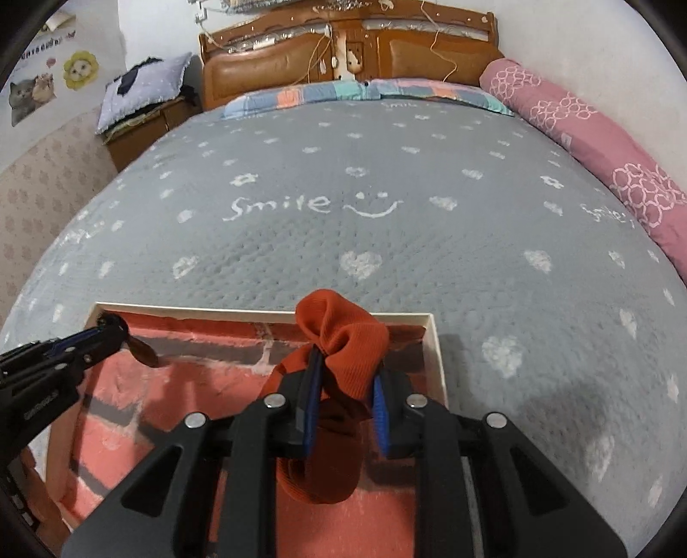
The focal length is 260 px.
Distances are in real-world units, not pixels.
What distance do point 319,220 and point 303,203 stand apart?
5.0 cm

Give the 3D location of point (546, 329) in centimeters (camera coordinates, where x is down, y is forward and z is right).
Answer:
(4.1, 18.1, 17.9)

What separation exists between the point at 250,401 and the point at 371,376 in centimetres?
10.8

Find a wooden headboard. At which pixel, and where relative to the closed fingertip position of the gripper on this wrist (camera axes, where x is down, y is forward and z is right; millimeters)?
[343,56], offset (-1206, 871, -4)

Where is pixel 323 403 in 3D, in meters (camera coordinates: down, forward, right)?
(0.050, 0.100, -0.008)

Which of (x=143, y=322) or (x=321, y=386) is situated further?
(x=143, y=322)

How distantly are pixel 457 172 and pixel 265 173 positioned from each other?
1.068 feet

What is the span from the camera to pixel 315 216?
30.9 centimetres

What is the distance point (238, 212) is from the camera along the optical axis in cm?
33.4

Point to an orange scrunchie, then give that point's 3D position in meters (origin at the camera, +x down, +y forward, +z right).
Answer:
(343, 343), at (0.026, 0.109, 0.000)

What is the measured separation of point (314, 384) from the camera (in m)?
0.09

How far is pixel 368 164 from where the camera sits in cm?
41.1

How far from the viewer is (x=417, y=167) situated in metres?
0.40

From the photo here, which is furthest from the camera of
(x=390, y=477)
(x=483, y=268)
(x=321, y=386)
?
(x=483, y=268)

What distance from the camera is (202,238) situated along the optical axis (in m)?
0.30

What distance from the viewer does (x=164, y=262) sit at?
278 millimetres

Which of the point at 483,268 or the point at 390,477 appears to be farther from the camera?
the point at 483,268

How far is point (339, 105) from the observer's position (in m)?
0.80

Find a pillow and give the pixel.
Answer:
(142, 99)

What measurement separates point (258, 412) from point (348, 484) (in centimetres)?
6.1
